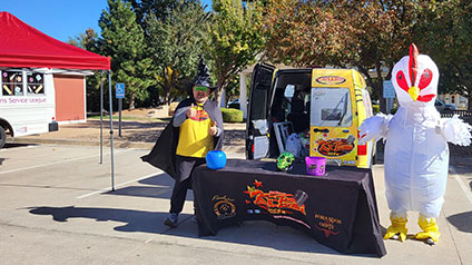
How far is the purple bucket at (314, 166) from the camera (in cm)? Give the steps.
Endpoints: (305, 166), (326, 166)
Real size ~ 21.8 cm
Size in pixels = 326 - 305 = 21 px
Focal length ~ 380 px
Depth = focal length * real size / size in pixels = 380 * 21.8 / 21 = 394.5 cm
